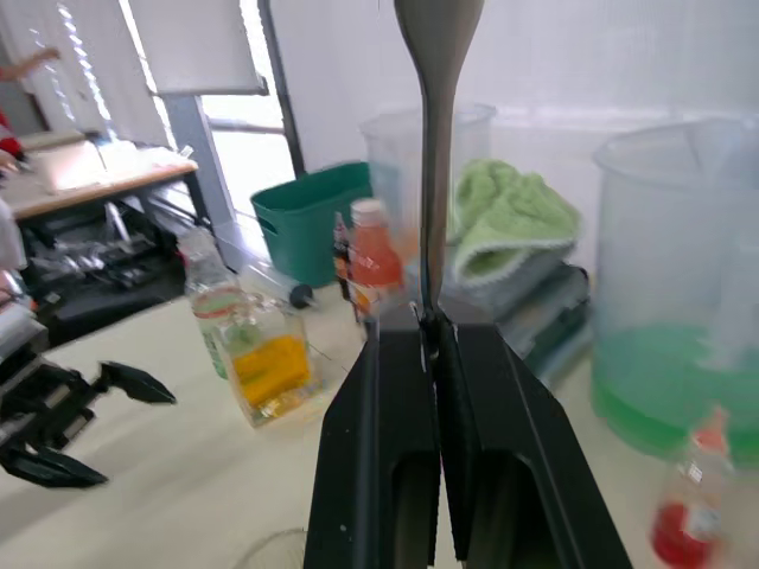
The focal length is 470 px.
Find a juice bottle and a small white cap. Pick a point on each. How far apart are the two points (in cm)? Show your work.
Juice bottle: at (375, 261), depth ≈ 55.1 cm
Small white cap: at (368, 212), depth ≈ 53.2 cm
Gap in the image plane ≈ 5.5 cm
Depth gap = 55.1 - 53.2 = 1.9 cm
Straight-line distance = √(gap in the image plane² + depth gap²) = √(5.5² + 1.9²) = 5.8 cm
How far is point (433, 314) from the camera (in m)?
0.084
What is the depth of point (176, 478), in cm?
47.0
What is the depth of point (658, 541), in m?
0.334
